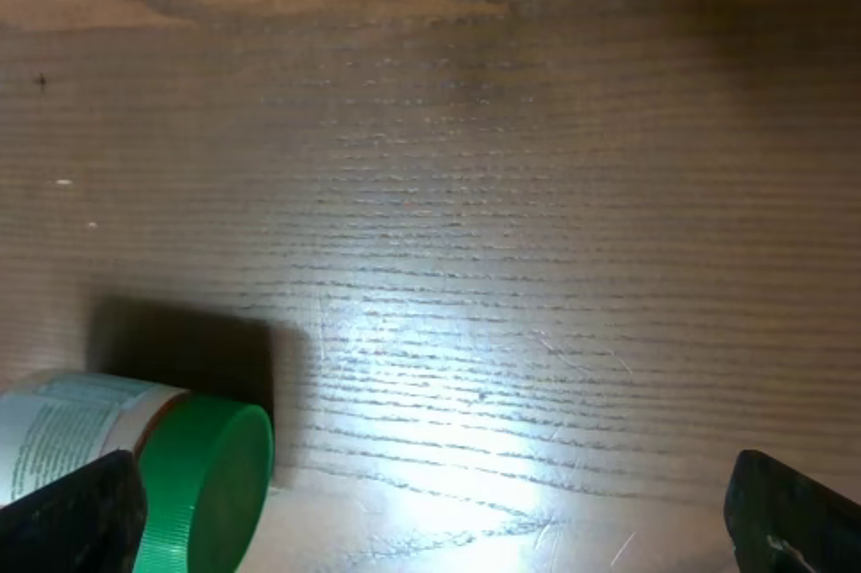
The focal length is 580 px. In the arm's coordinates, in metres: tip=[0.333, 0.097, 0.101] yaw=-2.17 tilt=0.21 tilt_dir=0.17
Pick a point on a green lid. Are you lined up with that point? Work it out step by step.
Green lid: at (208, 452)
Where the gripper would land: (476, 304)
Offset right in the picture ≈ -0.081 m
Offset up in the picture ≈ -0.039 m
Picture right, in the arm's axes = (cos(yaw), sin(yaw)) = (cos(-2.17), sin(-2.17)) = (-0.564, -0.826)
Picture up, in the arm's axes = (-sin(yaw), cos(yaw)) = (0.826, -0.564)
Move = offset right × picture right + offset up × picture up = -0.081 × (-0.564, -0.826) + (-0.039) × (0.826, -0.564) = (0.013, 0.089) m
Goal = tip + move = (0.333, 0.097) + (0.013, 0.089) = (0.346, 0.186) m
Length of the move = √(0.013² + 0.089²) = 0.090 m
Lined up (within 0.02 m)? 0.090 ≥ 0.02, so no
